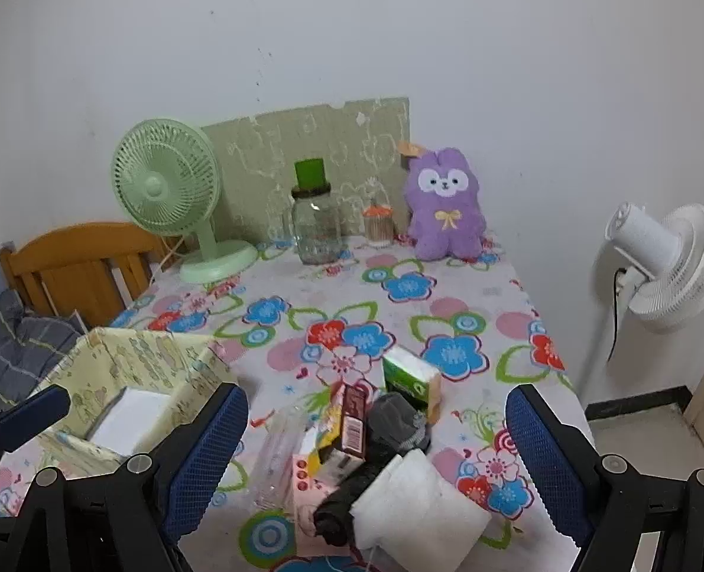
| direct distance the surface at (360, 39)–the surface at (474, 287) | 50.7 centimetres |
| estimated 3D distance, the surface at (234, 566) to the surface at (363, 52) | 77.3 centimetres |
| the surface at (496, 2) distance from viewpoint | 50.3 centimetres |
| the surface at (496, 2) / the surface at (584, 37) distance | 20.0 centimetres |
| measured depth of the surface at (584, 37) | 49.8 centimetres |
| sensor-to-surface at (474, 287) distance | 52.5 centimetres |
